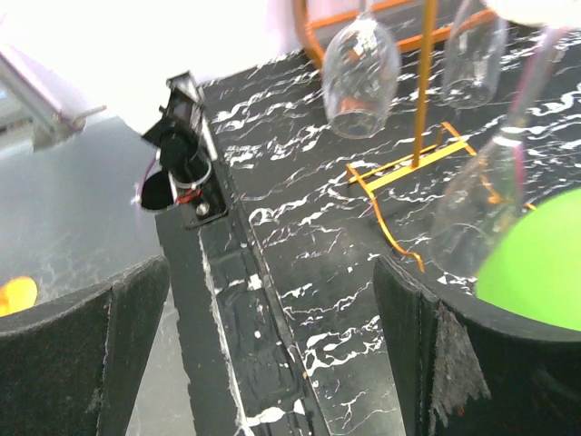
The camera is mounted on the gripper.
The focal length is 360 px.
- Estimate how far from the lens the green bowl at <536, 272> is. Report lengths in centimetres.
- Roughly 18.5 centimetres
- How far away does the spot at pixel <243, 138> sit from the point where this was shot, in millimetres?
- Roughly 624 millimetres
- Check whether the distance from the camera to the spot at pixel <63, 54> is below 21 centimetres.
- No
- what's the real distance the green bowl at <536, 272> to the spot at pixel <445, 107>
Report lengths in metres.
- Roughly 0.466 metres
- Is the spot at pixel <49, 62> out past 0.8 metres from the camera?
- No
